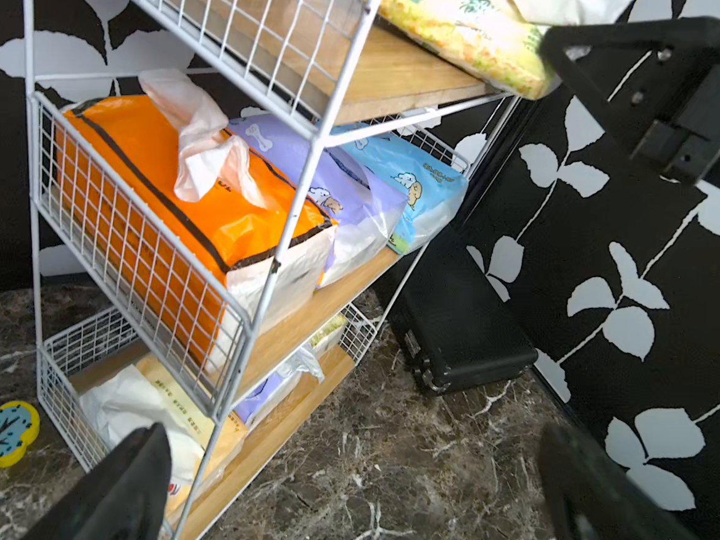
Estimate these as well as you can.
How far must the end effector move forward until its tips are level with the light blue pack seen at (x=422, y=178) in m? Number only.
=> 0.294
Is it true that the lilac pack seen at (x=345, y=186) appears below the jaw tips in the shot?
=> no
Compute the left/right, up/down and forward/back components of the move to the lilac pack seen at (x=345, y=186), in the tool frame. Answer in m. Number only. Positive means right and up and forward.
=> -0.013, -0.039, 0.230
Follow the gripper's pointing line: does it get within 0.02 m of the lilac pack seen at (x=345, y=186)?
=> no
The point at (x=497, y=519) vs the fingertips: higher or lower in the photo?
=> lower
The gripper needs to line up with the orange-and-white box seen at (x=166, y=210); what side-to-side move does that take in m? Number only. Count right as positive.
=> -0.099
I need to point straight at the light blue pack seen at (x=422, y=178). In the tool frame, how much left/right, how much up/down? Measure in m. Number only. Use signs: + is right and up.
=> 0.056, -0.060
